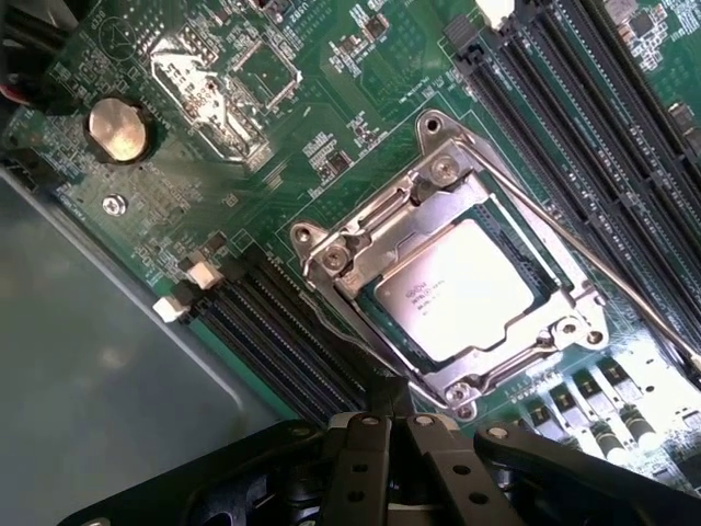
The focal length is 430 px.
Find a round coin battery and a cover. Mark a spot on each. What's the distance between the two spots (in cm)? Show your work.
Round coin battery: at (115, 129), depth ~ 14.0 cm
Cover: at (378, 236), depth ~ 14.2 cm
Difference in the image plane ~ 9.3 cm
Depth difference = 14.2 - 14.0 = 0.2 cm
Distance = sqrt(difference in the image plane**2 + depth difference**2) = sqrt(9.3**2 + 0.2**2) = 9.3 cm
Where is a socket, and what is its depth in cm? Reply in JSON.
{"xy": [516, 236], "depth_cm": 13.8}
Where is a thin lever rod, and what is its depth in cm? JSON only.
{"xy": [598, 262], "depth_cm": 13.9}
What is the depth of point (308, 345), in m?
0.165
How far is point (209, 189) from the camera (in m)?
0.149
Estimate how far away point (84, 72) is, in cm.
13.9
